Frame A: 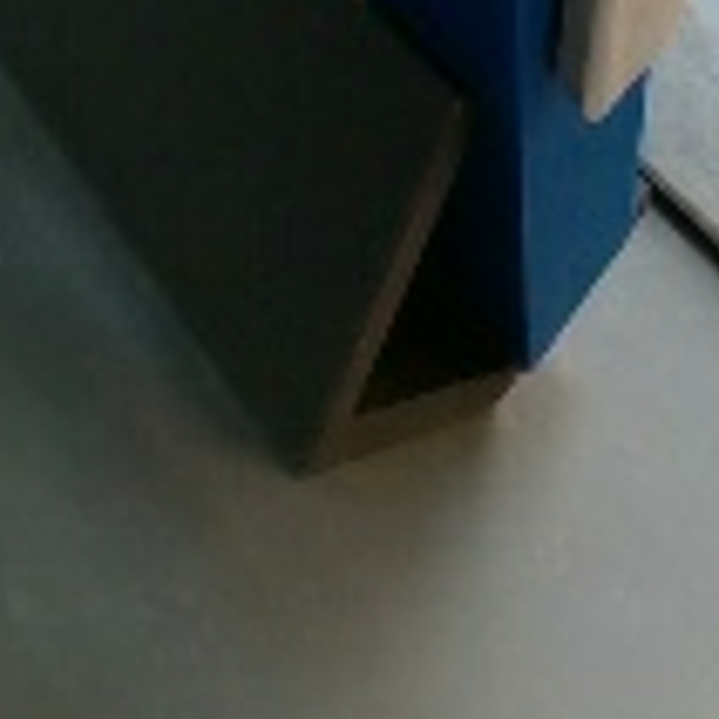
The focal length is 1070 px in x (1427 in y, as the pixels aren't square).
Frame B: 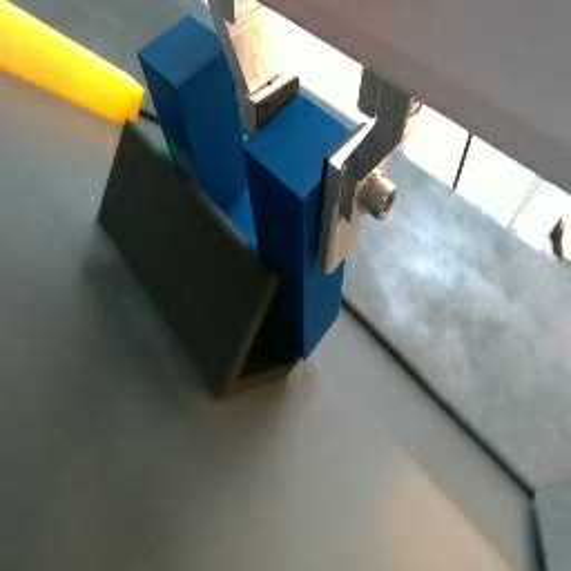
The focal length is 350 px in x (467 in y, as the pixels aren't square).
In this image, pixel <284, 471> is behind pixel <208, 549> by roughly 0.04 m.
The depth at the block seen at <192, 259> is 0.16 m.
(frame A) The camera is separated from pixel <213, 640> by 0.13 m.
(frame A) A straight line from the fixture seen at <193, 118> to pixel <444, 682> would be 0.07 m long.
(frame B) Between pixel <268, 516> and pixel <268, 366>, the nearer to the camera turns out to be pixel <268, 516>.
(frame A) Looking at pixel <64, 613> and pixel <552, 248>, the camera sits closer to pixel <64, 613>.
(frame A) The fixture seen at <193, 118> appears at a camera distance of 0.16 m.
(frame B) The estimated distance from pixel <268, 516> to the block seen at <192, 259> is 0.09 m.
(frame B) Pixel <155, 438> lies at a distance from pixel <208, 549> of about 0.03 m.
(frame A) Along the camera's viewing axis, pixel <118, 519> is 0.13 m out.
